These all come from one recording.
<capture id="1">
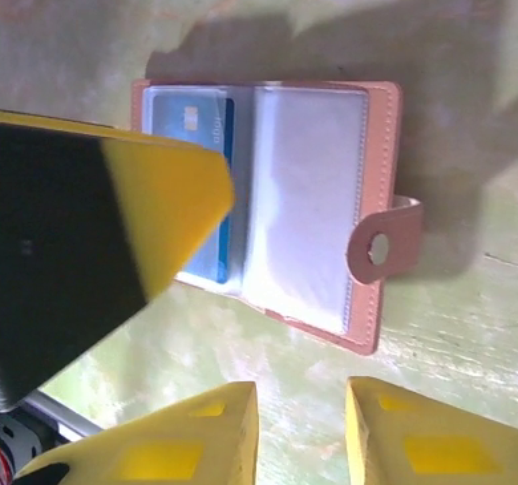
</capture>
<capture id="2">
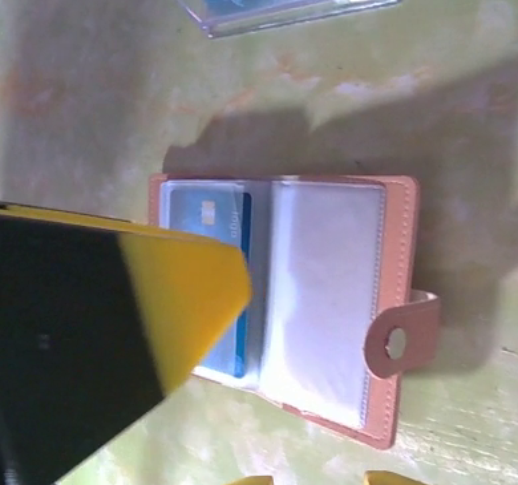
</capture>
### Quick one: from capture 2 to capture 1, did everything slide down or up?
Up

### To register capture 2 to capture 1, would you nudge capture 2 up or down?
Up

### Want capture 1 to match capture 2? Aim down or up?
Up

